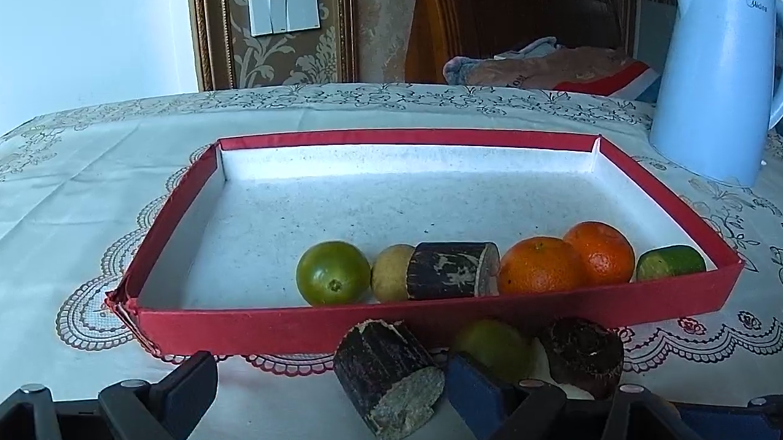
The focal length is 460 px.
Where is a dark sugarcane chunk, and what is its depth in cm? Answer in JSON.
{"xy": [392, 381], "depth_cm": 13.9}
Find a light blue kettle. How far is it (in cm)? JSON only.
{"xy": [710, 140], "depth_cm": 34.7}
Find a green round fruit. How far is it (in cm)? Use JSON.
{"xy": [491, 342], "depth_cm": 16.2}
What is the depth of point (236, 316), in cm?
17.8
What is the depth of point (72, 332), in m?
0.210
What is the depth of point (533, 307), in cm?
17.7
